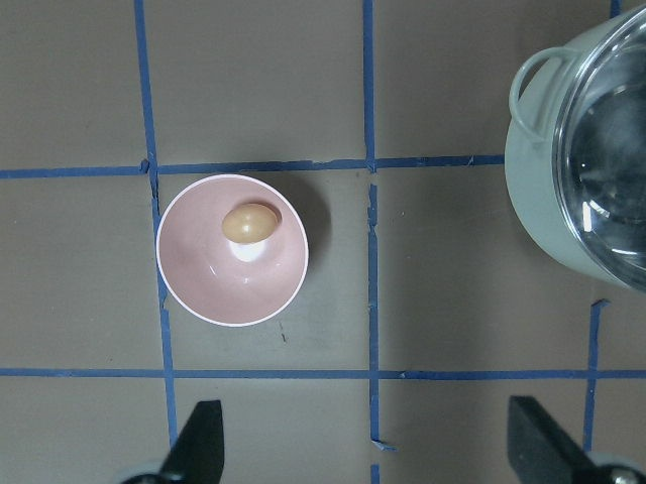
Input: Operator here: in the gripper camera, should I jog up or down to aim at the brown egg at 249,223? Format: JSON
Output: {"value": "up"}
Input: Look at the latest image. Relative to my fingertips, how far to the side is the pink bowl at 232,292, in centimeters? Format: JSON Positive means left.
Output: {"left_cm": 11.3}
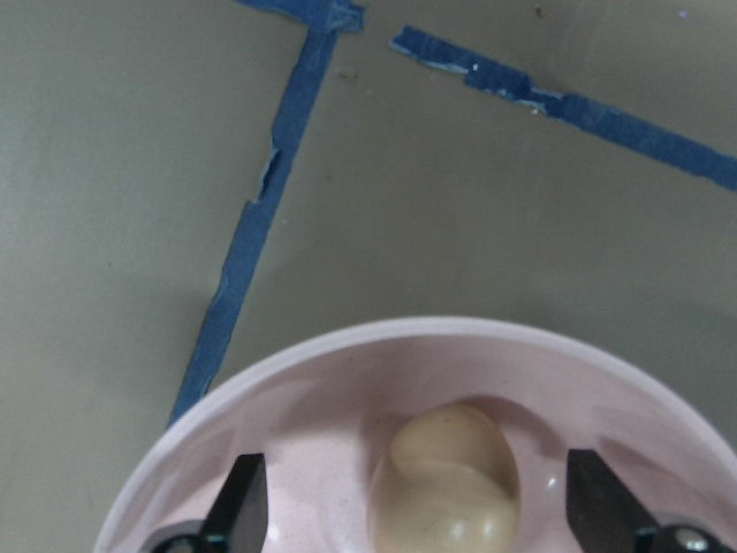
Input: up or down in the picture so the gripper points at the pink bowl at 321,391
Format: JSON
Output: {"value": "up"}
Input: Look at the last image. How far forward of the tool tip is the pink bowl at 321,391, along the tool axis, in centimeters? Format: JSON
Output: {"value_cm": 0.7}
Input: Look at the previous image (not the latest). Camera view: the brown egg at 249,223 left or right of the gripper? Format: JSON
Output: {"value": "left"}
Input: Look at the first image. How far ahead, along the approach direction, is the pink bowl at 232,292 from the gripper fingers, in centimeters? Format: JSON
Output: {"value_cm": 34.1}
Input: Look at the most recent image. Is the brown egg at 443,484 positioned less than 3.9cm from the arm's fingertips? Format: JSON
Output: {"value": true}
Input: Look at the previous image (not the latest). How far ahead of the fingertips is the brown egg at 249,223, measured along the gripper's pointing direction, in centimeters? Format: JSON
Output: {"value_cm": 32.9}
